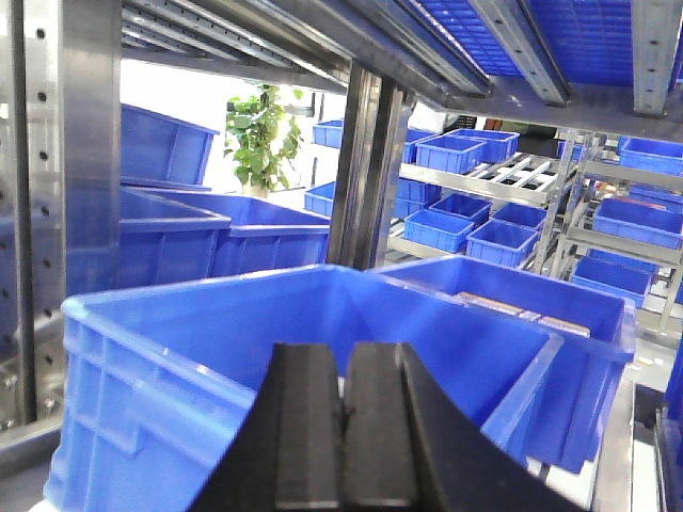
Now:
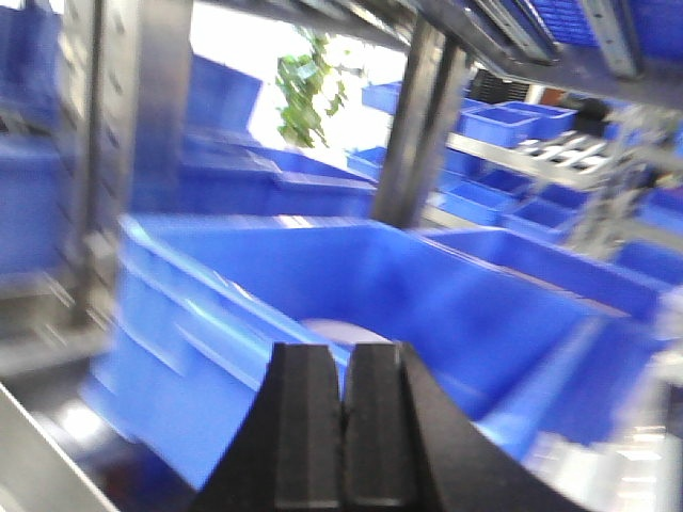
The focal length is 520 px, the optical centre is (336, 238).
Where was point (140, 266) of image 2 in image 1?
[83, 346]
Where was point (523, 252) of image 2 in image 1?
[482, 277]
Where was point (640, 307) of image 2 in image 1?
[604, 319]
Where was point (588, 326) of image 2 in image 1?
[550, 348]
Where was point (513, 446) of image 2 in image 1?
hidden
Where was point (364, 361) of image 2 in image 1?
on the gripper
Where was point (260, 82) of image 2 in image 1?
[209, 131]
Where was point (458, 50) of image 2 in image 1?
[394, 90]
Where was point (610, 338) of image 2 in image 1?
[572, 359]
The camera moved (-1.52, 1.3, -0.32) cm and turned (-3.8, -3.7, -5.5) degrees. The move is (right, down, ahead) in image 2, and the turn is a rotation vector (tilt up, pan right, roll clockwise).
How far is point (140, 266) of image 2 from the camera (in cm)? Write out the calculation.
Match in image 1: (83, 346)
Lens distortion: small
Corrected for the turn = (83, 346) rotated by (3.8, 3.7, 5.5) degrees = (118, 286)
Disparity in x = 118 - 140 = -22 px
Pixels from centre = 118 - 336 = -218 px
Depth = (focal length · move right - pixels from centre · move ahead) / disparity = (520 · (-1.52) - (-218) · (-0.32)) / (-22) = (-790.4 - 69.76) / (-22) = -860.16 / (-22) = 39.1 cm
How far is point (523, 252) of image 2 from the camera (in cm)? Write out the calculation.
Match in image 1: (482, 277)
Lens distortion: small
Corrected for the turn = (482, 277) rotated by (3.8, 3.7, 5.5) degrees = (515, 259)
Disparity in x = 515 - 523 = -8 px, too small to triangulate
Depth ≈ 113.7 cm
